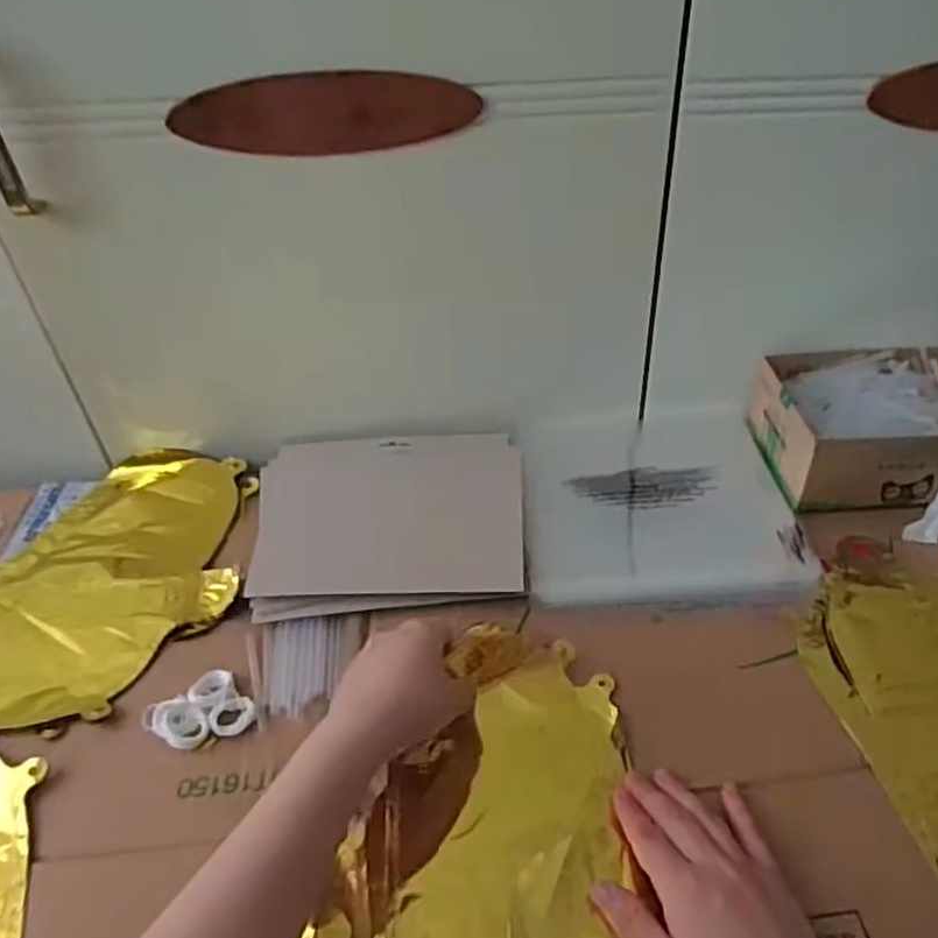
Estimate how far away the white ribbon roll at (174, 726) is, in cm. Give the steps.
Edge pixels: (145, 723), (209, 723)
Actual size ≈ 3.9 cm
Size in pixels = 209 − 145 = 64 px
Focal length ≈ 800 px
Distance = focal length × actual size / size in pixels = 800 × 3.9 / 64 = 48.8 cm
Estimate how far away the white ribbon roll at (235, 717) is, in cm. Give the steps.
Edge pixels: (207, 718), (257, 718)
Actual size ≈ 3.1 cm
Size in pixels = 257 − 207 = 50 px
Distance = focal length × actual size / size in pixels = 800 × 3.1 / 50 = 49.6 cm
